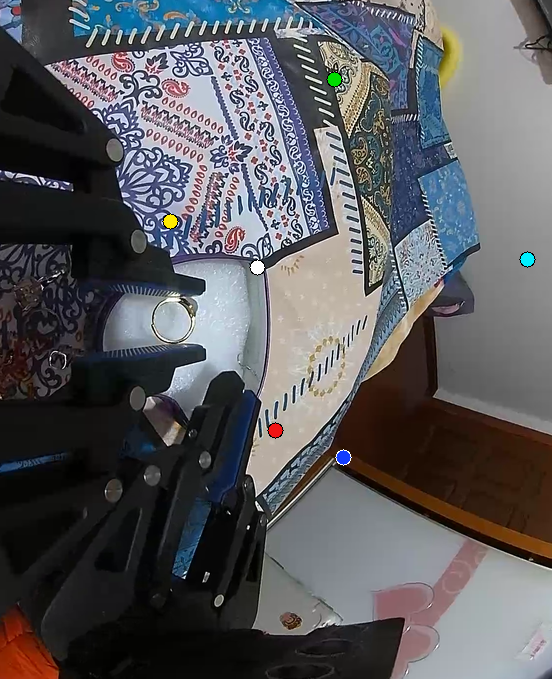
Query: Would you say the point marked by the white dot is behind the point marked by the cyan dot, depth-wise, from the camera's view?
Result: No.
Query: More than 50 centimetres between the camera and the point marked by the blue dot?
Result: Yes.
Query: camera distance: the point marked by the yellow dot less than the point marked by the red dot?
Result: Yes.
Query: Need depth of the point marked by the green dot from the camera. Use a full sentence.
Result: The scene depth at the point marked by the green dot is 16.8 centimetres.
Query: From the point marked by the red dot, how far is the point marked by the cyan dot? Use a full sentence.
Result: The vector from the point marked by the red dot to the point marked by the cyan dot has a length of 140.7 centimetres.
